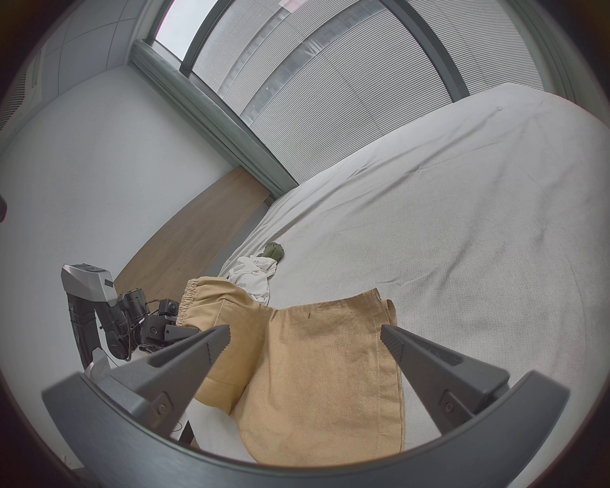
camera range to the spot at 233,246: 1.121 meters.
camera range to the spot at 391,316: 0.184 meters.
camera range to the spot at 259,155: 1.195 meters.
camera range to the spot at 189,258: 0.889 meters.
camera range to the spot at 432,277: 0.180 meters.
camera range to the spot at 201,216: 1.011 meters.
